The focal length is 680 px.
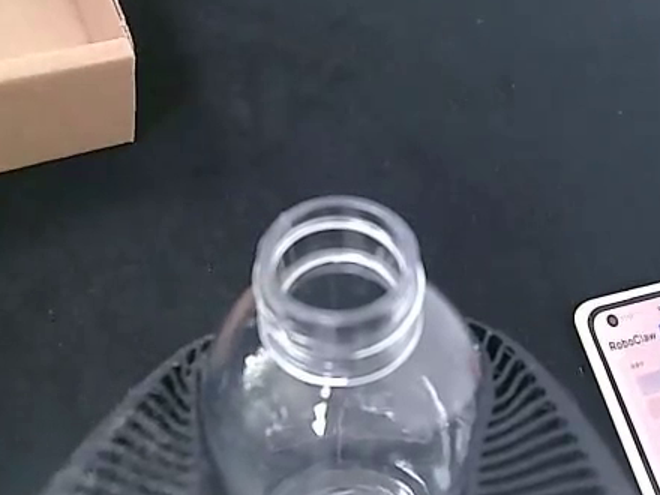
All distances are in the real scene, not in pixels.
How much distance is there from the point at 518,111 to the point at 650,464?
0.150 m

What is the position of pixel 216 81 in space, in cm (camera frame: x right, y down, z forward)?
(-4.4, -6.5, 26.5)

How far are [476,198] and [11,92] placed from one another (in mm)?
170

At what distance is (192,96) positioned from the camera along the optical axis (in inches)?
10.27

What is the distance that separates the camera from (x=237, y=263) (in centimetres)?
24.5

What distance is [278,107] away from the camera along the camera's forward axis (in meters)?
0.268

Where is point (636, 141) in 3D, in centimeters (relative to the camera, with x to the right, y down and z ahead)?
(13.8, -4.8, 30.1)

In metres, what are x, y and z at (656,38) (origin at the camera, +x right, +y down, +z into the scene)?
(0.159, -0.102, 0.324)

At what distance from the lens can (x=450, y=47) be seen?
0.295m

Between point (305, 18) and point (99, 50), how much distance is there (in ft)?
0.331

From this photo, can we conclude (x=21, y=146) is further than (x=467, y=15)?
No

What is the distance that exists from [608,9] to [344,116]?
15.2 centimetres

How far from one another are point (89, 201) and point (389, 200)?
10.9 cm

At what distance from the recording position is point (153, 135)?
0.830 feet

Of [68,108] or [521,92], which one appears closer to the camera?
[68,108]

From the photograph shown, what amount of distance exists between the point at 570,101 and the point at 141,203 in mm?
190

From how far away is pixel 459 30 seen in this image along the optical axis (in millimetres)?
299

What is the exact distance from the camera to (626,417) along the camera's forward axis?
256 millimetres

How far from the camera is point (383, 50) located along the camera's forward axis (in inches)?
11.31

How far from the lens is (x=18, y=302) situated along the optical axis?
0.225m
